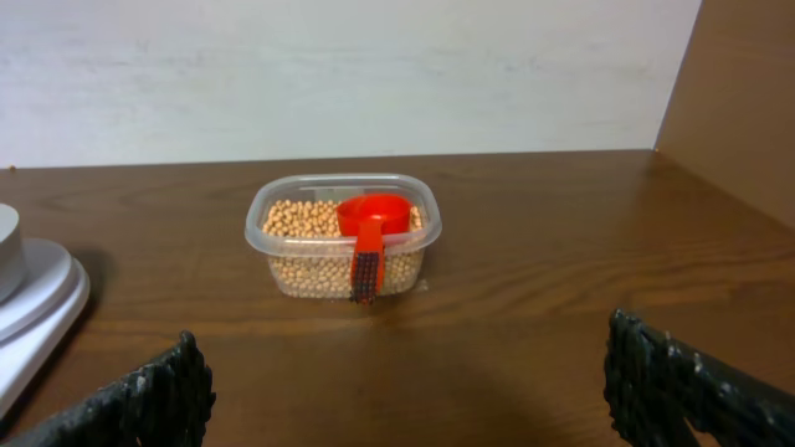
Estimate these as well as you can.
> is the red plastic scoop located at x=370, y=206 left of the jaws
yes
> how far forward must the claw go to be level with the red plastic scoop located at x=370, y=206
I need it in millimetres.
270 mm.
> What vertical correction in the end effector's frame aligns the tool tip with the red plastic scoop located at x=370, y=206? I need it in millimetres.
Down 70 mm.
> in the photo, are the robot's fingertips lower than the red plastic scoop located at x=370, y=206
Yes.
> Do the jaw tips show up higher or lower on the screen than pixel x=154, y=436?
Higher.
